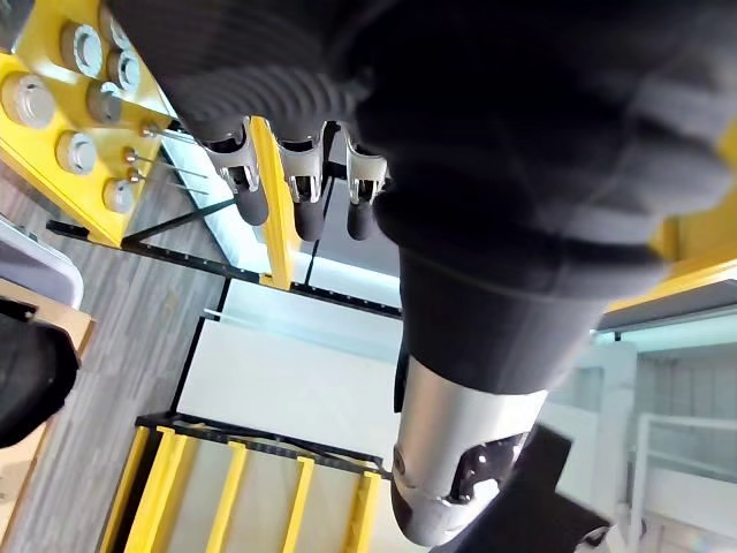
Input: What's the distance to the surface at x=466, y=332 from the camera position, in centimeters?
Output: 7.4 centimeters
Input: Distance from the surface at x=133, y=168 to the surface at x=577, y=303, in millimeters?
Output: 1132 millimeters
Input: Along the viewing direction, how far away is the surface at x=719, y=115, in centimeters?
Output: 5.7 centimeters
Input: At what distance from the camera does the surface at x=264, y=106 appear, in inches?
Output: 3.3 inches
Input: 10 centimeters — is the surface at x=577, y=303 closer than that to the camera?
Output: Yes
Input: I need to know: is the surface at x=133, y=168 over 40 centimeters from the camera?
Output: Yes
